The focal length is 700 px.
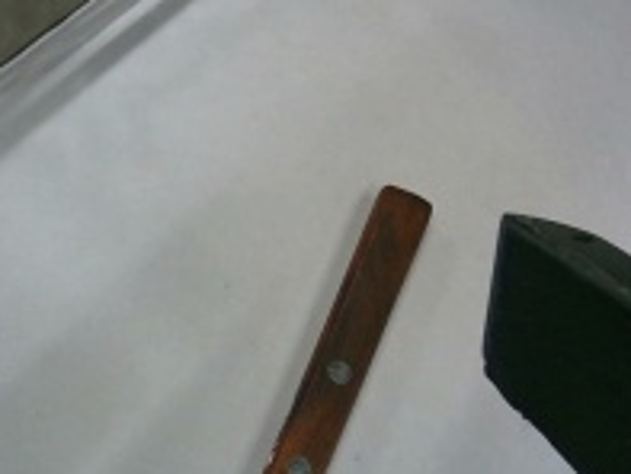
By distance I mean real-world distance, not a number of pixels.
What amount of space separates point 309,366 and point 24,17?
133 mm

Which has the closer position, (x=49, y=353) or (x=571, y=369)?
(x=571, y=369)

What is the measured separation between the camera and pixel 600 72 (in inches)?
10.65

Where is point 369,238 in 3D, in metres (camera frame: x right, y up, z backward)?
(0.014, 0.000, -0.204)

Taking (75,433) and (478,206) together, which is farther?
(478,206)

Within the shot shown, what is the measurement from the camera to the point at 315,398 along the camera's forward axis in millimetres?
180

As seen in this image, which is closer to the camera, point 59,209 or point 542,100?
point 59,209

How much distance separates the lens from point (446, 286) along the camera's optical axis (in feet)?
0.706

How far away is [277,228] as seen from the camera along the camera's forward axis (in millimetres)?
209

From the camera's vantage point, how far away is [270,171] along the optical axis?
0.711 ft

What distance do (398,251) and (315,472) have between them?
67mm

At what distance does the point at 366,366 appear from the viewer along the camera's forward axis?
0.622ft

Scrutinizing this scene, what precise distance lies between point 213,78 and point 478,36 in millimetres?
101

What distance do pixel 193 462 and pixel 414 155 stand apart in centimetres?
11.9

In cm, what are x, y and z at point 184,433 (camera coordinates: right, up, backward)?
(-3.4, -5.0, -17.7)

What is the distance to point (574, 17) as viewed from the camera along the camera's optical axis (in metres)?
0.280

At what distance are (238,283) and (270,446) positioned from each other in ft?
0.148

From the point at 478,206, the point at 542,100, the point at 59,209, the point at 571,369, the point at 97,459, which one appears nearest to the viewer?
the point at 571,369

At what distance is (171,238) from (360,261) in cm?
5.4

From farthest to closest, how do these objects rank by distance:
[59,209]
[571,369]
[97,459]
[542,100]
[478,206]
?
[542,100]
[478,206]
[59,209]
[97,459]
[571,369]

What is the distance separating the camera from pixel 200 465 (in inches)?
6.88

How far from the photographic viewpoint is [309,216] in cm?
21.3

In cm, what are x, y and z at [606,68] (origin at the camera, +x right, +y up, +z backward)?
(10.3, 6.1, -27.2)
